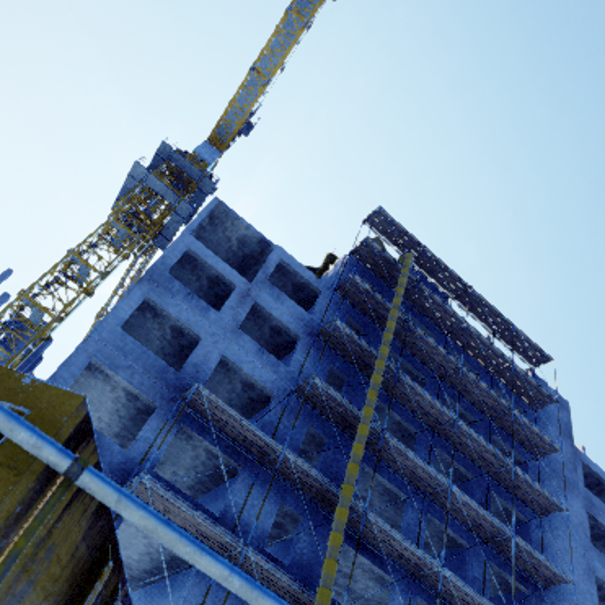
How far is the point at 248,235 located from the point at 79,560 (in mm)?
27266

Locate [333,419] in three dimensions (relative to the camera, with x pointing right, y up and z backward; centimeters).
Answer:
(129, -529, -2317)

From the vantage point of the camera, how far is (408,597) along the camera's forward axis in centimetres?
2070

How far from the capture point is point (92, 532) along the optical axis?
159cm

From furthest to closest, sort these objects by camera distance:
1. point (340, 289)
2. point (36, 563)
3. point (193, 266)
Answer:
point (340, 289)
point (193, 266)
point (36, 563)

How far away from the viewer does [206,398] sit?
18379 millimetres

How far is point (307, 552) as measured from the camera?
62.2 feet

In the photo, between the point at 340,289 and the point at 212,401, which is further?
the point at 340,289

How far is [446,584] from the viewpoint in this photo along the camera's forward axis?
20.9 meters

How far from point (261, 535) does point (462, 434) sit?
13.1 meters

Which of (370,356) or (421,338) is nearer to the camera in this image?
(370,356)

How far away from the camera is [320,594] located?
1543 cm

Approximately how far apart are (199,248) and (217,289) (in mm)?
2368

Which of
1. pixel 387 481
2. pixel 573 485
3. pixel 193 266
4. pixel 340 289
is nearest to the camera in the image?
pixel 387 481

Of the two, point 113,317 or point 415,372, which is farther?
point 415,372

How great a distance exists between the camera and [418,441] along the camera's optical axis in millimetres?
26741

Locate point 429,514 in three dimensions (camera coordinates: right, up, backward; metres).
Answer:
(5.75, -9.83, -24.14)

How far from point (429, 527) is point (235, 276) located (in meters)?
15.4

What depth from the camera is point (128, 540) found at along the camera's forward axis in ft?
58.6

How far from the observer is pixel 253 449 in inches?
761

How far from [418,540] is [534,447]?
12.6 meters

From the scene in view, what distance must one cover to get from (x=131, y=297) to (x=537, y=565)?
73.2ft

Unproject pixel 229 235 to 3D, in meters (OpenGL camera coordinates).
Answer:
(-4.14, 3.58, -28.70)
